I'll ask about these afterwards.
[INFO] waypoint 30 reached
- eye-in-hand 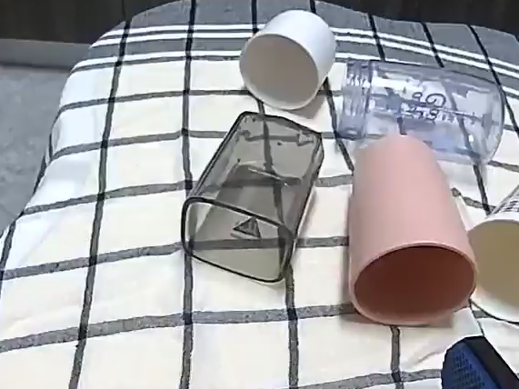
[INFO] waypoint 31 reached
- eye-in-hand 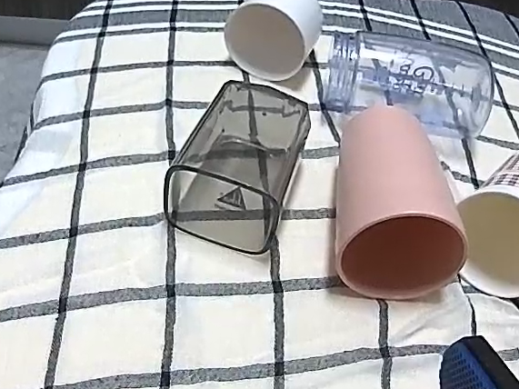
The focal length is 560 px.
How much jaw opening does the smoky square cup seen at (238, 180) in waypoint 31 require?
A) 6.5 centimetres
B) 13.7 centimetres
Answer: A) 6.5 centimetres
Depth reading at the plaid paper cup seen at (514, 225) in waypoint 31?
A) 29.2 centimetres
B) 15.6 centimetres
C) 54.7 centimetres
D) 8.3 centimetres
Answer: A) 29.2 centimetres
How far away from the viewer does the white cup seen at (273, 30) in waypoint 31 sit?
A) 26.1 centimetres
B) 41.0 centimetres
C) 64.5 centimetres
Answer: B) 41.0 centimetres
